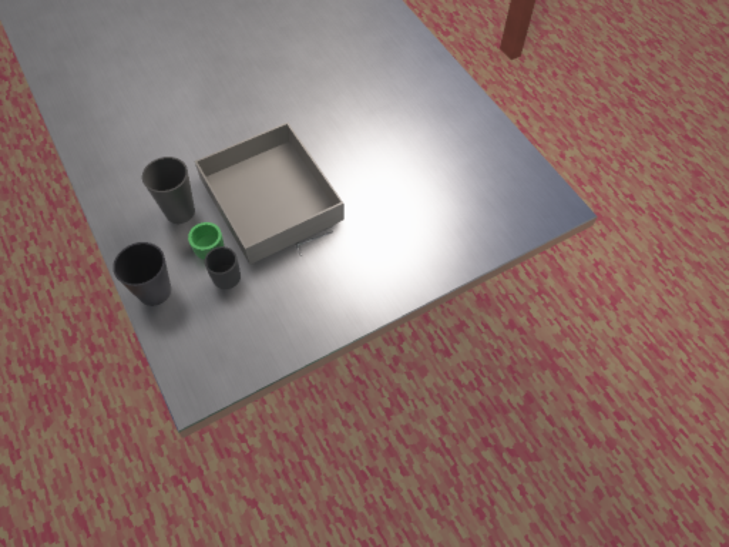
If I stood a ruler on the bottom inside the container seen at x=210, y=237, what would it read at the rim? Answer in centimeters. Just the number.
3

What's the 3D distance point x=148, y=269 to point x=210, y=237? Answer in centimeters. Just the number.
11

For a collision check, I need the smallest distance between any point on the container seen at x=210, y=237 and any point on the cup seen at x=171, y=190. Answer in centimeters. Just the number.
3

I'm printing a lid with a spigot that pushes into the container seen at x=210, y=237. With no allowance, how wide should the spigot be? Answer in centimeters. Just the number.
4

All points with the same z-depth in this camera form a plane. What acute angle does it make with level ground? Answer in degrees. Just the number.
30

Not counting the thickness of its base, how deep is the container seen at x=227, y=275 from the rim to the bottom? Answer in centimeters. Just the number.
5

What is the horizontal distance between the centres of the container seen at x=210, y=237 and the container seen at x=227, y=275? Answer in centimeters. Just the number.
7

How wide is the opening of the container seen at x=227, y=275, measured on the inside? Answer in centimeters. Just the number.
4

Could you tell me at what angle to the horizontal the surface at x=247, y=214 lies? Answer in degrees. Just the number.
0

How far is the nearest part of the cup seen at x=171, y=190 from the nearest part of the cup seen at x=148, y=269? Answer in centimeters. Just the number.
8

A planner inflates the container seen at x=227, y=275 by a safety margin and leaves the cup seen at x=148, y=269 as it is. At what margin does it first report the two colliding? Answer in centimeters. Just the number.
5

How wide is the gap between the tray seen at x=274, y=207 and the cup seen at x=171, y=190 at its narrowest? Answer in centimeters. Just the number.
3

